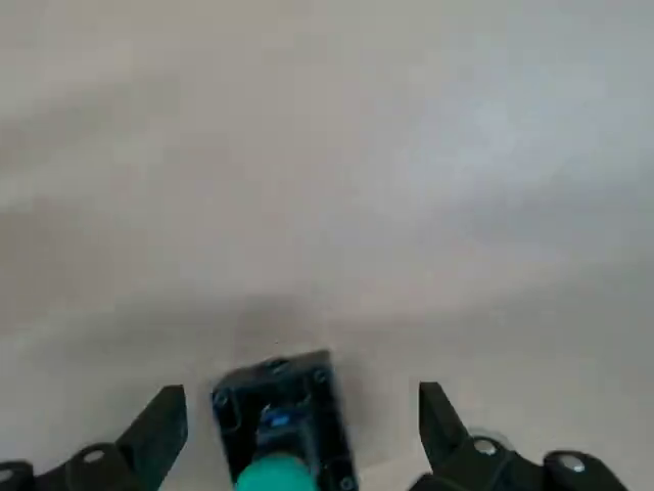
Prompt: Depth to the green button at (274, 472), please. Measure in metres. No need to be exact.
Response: 0.19

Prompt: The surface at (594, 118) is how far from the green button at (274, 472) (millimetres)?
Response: 274

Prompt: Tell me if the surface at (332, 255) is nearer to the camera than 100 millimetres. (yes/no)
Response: no

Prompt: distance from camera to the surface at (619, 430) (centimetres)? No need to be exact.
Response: 25

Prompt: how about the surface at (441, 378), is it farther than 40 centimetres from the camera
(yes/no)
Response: no

